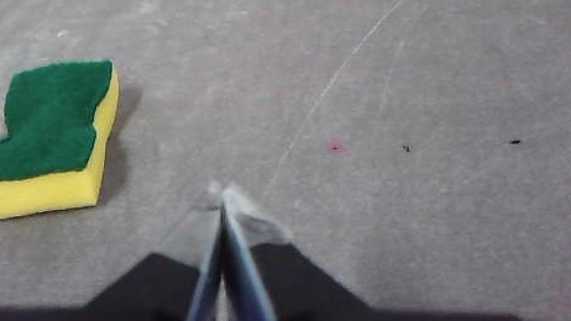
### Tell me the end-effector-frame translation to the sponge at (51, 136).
left: 9.3 centimeters, down: 5.8 centimeters and forward: 15.9 centimeters

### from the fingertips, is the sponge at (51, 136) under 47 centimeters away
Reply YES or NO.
YES

